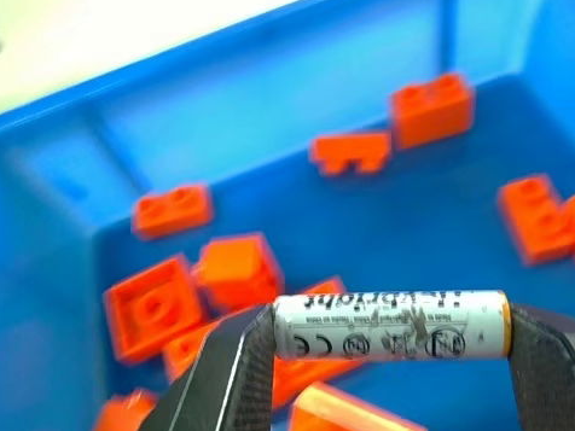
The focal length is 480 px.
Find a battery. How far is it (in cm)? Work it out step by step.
Position in the image: (390, 330)
Endpoints: (275, 328), (510, 323)
Apparent size = √((510 − 275)² + (328 − 323)²) = 235 px
Physical size ≈ 4.8 cm
Depth = focal length × physical size / apparent size = 480 × 4.8 / 235 = 9.8 cm
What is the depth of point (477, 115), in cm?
20.3
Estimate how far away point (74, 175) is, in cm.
19.8
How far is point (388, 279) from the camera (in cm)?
17.4
